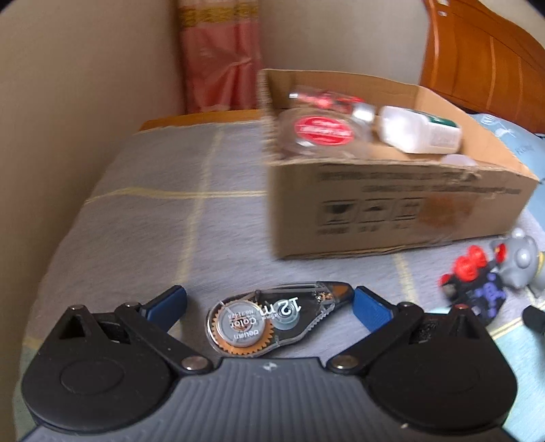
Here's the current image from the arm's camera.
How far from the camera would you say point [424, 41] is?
Approximately 737 mm.
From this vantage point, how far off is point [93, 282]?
Approximately 151 mm.
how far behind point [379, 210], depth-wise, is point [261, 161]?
Approximately 113 mm.
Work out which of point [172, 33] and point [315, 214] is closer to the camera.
Point [315, 214].
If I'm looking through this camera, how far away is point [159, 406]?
Approximately 42 mm.
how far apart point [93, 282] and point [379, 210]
Approximately 203 mm.
